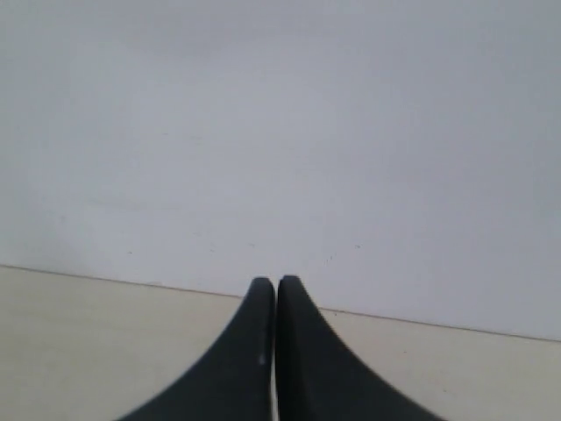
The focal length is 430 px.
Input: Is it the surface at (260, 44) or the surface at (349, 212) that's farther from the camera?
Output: The surface at (349, 212) is the more distant one.
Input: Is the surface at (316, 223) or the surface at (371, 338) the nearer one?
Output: The surface at (316, 223) is closer to the camera.
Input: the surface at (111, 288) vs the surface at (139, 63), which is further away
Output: The surface at (111, 288) is the more distant one.
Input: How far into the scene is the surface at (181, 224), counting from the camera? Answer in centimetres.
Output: Roughly 42.6 centimetres from the viewpoint.
